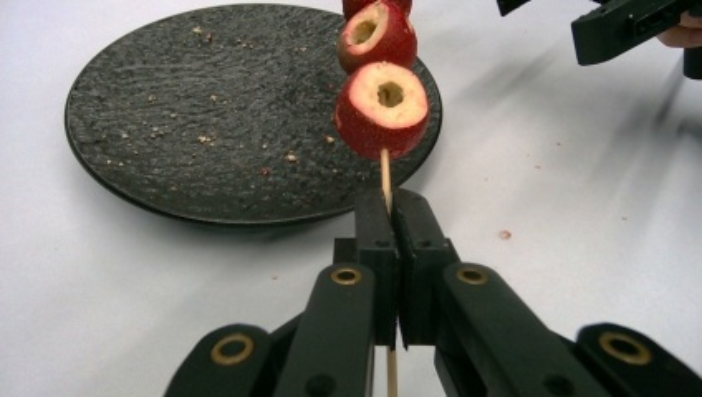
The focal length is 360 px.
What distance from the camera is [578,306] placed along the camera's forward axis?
6.50 inches

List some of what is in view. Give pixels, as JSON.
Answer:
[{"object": "thin wooden skewer", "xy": [384, 169]}]

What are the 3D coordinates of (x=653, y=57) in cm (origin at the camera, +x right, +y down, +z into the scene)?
(28.1, -13.2, 33.2)

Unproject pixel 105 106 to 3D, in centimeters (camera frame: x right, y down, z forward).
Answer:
(-13.2, -4.9, 19.1)

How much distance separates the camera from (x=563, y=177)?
219 mm

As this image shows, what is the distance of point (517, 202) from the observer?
20.3cm

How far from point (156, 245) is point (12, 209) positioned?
0.074 meters

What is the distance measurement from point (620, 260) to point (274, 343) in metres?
0.196

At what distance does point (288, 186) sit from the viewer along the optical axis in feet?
0.577

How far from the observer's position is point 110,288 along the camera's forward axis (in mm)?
151

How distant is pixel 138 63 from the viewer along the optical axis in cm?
22.1

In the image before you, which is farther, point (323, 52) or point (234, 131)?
point (323, 52)

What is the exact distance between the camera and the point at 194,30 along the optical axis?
25.1 centimetres

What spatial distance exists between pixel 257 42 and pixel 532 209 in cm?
21.6

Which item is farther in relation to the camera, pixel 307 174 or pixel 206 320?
pixel 307 174

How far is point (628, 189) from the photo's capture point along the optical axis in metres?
0.218

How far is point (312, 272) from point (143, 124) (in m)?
0.123

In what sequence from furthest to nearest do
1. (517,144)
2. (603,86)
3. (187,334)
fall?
(603,86)
(517,144)
(187,334)
